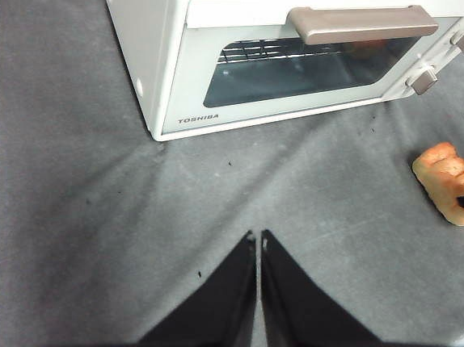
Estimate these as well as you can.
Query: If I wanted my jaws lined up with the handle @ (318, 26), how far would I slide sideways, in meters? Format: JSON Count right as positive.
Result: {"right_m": 0.041}
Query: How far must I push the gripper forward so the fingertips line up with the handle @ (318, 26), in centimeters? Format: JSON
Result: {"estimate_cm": 15.4}
